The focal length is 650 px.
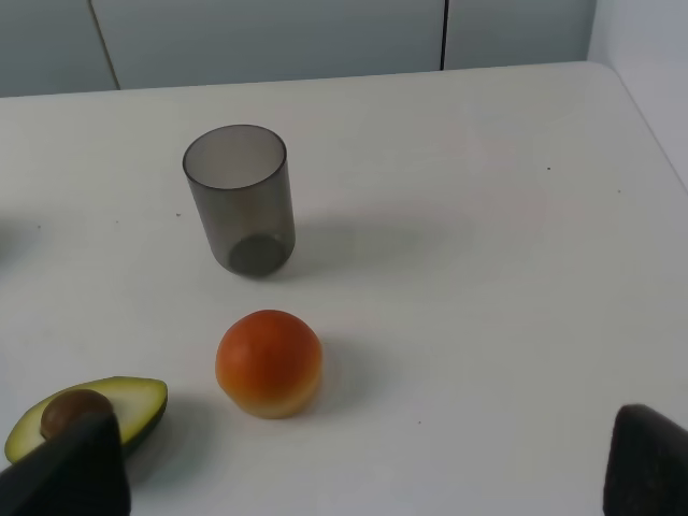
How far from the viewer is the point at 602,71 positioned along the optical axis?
65.2 cm

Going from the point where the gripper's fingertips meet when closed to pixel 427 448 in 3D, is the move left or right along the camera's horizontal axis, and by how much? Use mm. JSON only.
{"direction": "right", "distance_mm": 47}

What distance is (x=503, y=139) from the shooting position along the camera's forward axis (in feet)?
1.928

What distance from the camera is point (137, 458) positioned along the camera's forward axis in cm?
39.7

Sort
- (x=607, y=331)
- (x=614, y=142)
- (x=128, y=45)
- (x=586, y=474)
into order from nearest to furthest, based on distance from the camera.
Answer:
(x=586, y=474) < (x=607, y=331) < (x=614, y=142) < (x=128, y=45)

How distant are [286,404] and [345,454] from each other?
46 mm

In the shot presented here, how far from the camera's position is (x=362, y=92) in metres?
0.644

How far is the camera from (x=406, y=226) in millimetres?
519

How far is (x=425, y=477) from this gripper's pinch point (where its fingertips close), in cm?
28.3

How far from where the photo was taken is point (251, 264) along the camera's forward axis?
47.5 cm

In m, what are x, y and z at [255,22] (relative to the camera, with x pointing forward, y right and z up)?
(0.764, -0.101, 0.281)

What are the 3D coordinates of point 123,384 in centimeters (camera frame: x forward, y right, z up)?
(40.1, -13.4, -7.5)

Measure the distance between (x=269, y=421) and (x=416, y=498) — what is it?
10.1cm

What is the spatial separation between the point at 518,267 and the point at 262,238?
192 mm

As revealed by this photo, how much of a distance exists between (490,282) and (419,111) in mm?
217

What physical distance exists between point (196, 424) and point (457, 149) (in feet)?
1.077

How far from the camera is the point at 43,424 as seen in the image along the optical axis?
1.212 ft

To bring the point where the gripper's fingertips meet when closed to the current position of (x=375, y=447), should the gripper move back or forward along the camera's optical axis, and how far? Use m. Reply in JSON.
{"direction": "forward", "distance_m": 0.276}

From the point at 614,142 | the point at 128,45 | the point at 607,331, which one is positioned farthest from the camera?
the point at 128,45

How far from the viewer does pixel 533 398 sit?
0.414 metres

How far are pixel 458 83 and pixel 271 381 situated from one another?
15.60 inches

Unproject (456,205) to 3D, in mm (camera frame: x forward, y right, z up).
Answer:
(533, 94, 47)

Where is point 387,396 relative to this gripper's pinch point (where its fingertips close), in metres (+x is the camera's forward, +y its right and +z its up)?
(0.299, 0.025, -0.056)

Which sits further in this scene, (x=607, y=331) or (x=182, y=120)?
(x=182, y=120)

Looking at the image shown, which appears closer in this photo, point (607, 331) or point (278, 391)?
point (278, 391)

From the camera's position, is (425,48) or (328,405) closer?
(328,405)

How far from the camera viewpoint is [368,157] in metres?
0.578
